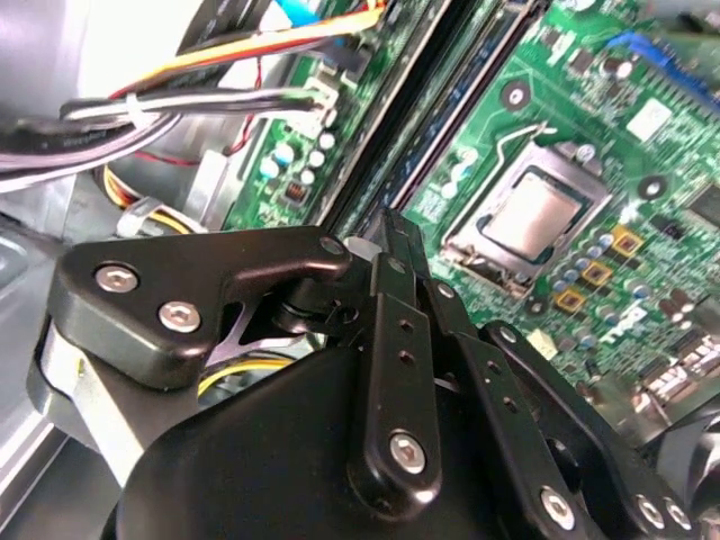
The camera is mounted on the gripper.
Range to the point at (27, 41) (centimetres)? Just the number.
19.2
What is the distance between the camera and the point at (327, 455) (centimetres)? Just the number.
6.7
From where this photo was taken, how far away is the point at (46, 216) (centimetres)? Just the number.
16.6
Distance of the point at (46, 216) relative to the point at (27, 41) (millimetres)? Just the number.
87
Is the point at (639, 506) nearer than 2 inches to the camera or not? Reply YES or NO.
NO.
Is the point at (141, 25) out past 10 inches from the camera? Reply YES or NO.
NO.
